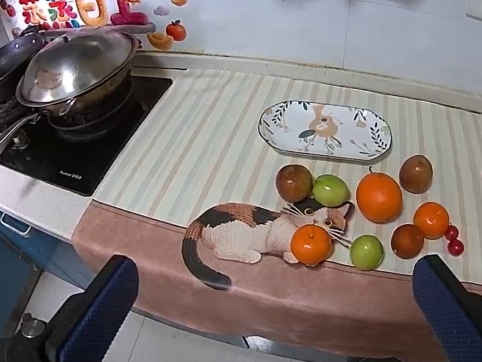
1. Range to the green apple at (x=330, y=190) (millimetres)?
559 mm
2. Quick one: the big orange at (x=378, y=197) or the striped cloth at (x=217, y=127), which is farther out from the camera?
The striped cloth
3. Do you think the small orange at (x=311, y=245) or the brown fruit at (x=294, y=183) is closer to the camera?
The small orange
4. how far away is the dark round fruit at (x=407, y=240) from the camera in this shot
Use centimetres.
48.5 cm
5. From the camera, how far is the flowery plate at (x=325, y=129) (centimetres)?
70.8 cm
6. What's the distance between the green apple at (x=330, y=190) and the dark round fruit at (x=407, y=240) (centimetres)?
15.4 cm
